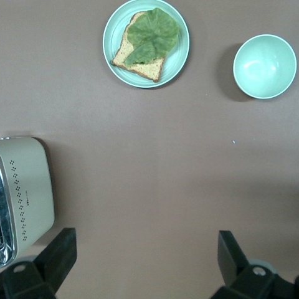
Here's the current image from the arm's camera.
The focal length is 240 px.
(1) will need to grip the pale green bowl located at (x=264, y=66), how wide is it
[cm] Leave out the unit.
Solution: 13
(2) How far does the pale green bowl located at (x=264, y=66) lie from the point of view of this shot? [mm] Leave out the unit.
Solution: 558
